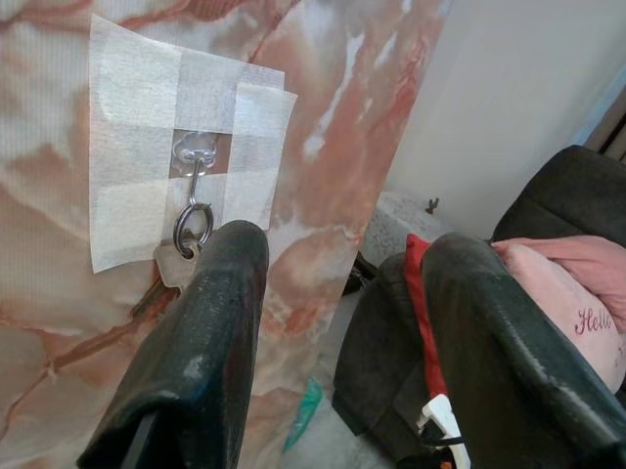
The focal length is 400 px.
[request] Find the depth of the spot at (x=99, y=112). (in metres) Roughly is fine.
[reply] 0.14 metres
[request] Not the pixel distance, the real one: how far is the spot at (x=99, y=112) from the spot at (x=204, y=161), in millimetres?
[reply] 50 millimetres
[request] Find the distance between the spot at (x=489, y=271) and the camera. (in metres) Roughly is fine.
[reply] 0.08 metres
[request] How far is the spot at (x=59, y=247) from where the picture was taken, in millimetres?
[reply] 160 millimetres
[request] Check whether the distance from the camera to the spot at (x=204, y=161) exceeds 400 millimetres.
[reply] no
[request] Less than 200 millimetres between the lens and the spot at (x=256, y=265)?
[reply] yes
